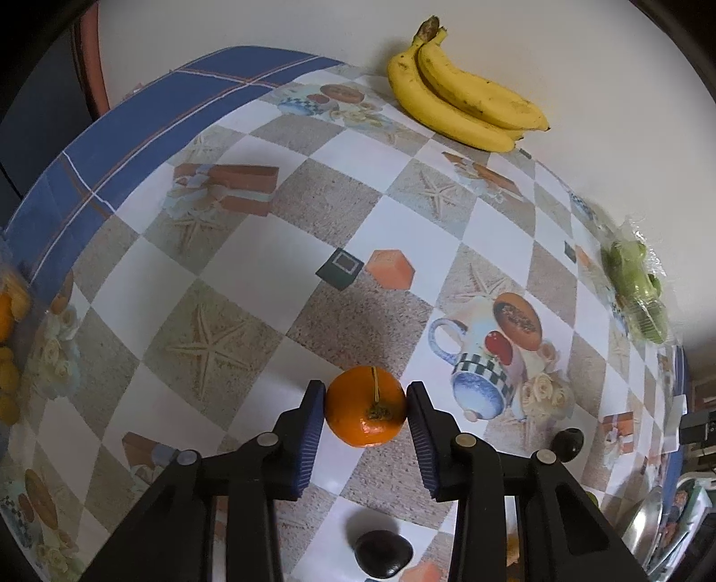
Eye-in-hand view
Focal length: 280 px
the spot at x=267, y=112 to the spot at x=327, y=351 dist (cm) ... 23.5
the spot at x=226, y=233/the spot at x=503, y=305 farther from lens ... spot at x=503, y=305
3D dist the spot at x=188, y=349 to the spot at x=226, y=233 (cm) ... 7.6
the spot at x=366, y=308 depth beyond the spot at x=351, y=472 (cm) ... 3.1
depth gap the spot at x=267, y=112 vs the spot at x=188, y=349 (cm) ... 7.4
d(the spot at x=351, y=472, the spot at x=366, y=308) (cm) ... 9.1
sensor-to-spot at x=327, y=351 distance (cm) ... 14.5
